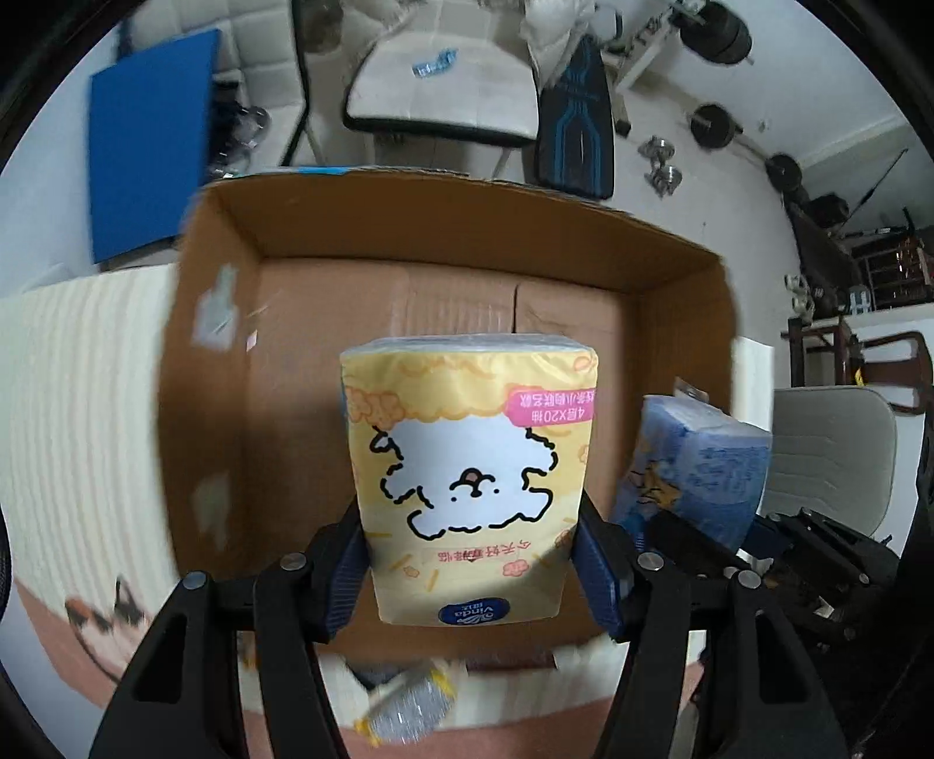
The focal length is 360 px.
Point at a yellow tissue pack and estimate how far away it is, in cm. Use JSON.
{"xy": [468, 433], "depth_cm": 8.6}
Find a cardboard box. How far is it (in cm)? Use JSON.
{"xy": [328, 264], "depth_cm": 23.7}
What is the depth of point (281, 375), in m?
0.231
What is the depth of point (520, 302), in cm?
26.7
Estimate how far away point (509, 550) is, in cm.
9.5
